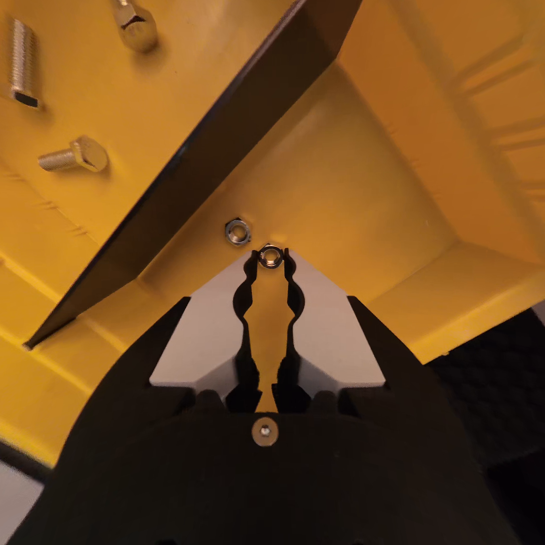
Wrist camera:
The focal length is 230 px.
closer one (the spot at pixel (191, 98), the spot at pixel (270, 408)) ... the spot at pixel (191, 98)
the dark foam mat near (483, 389)–the yellow bin near (383, 188) distance ... 16 centimeters
more distant of the dark foam mat near (483, 389) / the yellow bin near (383, 188) ... the dark foam mat
farther one between the spot at pixel (142, 222) and the small hex nut near (269, 257) ... the small hex nut near (269, 257)
the small hex nut near (269, 257) / the spot at pixel (270, 408) distance ... 12 centimeters
